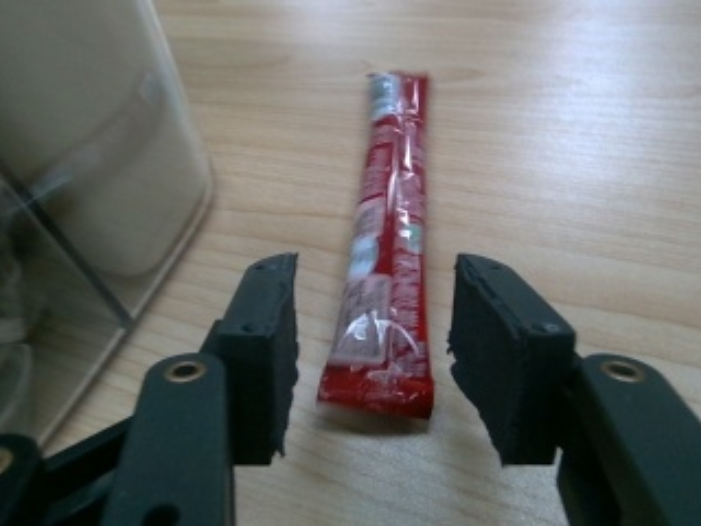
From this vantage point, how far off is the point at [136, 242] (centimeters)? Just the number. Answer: 14.1
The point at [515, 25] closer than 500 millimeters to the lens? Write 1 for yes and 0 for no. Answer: 1
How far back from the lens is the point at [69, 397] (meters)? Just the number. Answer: 0.130
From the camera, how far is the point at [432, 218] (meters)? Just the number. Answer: 0.159
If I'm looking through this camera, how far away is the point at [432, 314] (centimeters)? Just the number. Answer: 13.7
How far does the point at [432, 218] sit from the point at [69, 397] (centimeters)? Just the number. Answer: 12.2
